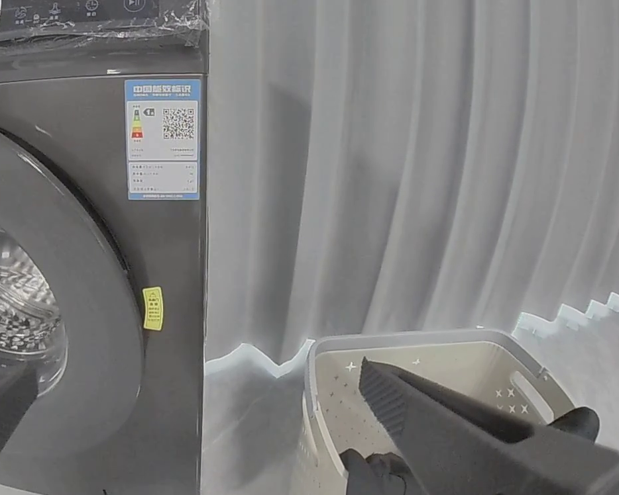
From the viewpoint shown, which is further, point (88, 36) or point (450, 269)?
point (450, 269)

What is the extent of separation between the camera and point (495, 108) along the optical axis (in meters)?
0.88

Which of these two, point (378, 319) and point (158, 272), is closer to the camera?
point (158, 272)

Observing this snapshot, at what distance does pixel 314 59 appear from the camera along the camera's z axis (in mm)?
644

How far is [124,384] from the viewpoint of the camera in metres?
0.32

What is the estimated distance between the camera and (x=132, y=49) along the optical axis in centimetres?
23.0

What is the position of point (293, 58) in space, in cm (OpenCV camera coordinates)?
(-1.4, -39.0, 66.5)

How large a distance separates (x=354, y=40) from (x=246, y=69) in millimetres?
260

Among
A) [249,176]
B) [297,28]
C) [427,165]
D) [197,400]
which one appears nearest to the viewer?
[197,400]

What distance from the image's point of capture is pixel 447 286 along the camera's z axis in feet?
3.34

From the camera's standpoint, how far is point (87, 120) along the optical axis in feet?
0.79

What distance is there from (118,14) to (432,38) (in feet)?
2.52

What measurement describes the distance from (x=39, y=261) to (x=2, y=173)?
9.2 centimetres

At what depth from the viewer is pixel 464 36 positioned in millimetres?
744

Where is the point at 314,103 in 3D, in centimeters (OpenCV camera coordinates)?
(2.1, -29.0, 68.1)

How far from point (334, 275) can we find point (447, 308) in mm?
404

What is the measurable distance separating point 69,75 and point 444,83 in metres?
0.83

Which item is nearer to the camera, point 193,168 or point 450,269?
point 193,168

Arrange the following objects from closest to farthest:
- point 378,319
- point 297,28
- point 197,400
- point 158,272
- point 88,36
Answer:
point 88,36
point 158,272
point 197,400
point 297,28
point 378,319

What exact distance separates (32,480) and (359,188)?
3.014 feet

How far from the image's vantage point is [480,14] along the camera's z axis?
0.71 meters

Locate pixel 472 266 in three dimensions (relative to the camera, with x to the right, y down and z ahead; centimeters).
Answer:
(48.6, 6.3, 104.7)

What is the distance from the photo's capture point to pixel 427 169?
0.88m
